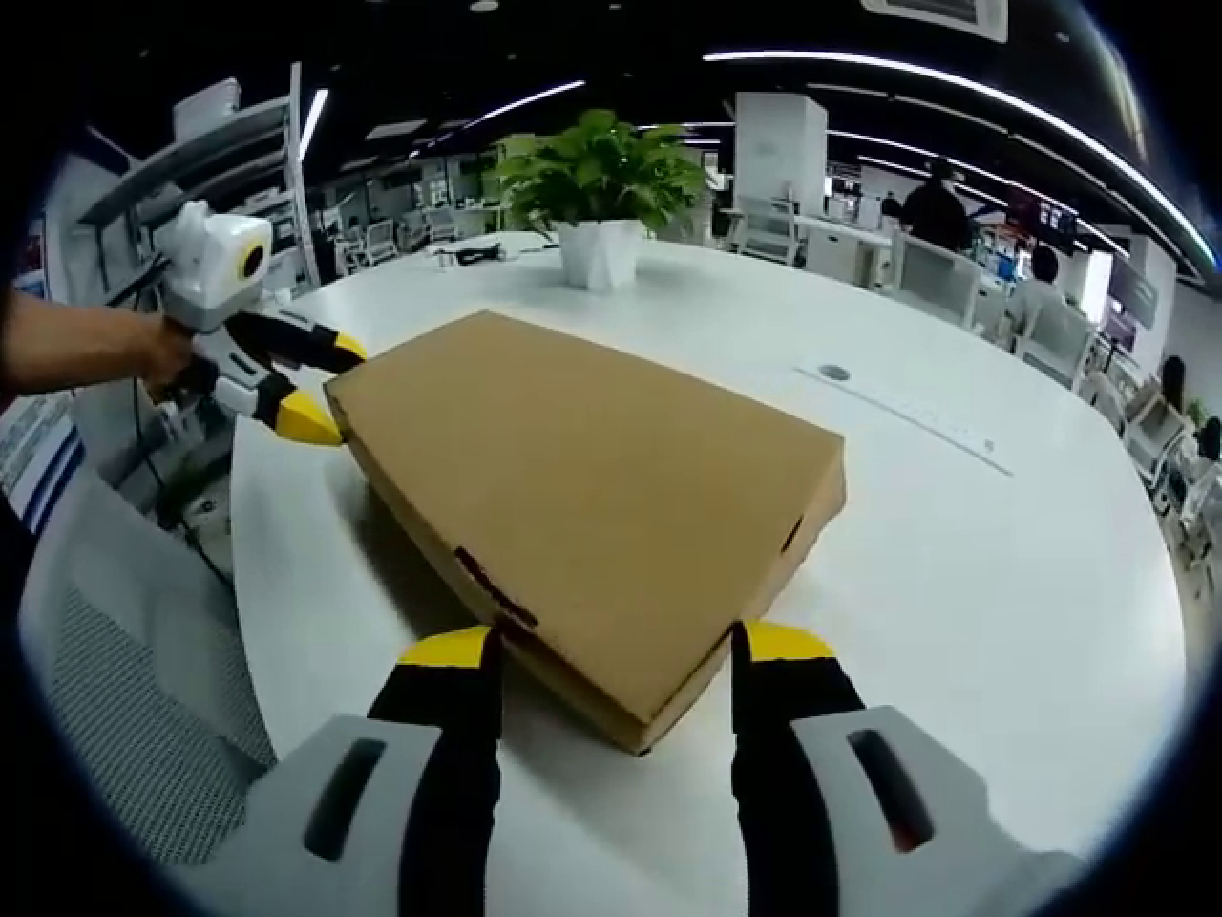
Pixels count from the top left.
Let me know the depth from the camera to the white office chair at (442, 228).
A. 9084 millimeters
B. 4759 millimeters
B. 4759 millimeters
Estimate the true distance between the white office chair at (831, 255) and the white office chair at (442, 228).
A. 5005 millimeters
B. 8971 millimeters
A. 5005 millimeters
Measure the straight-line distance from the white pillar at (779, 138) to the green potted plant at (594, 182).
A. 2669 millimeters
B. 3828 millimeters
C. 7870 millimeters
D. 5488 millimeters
D. 5488 millimeters
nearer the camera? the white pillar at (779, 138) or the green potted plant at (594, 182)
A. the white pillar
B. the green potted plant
B. the green potted plant
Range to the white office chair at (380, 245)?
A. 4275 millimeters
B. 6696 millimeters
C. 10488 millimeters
A. 4275 millimeters
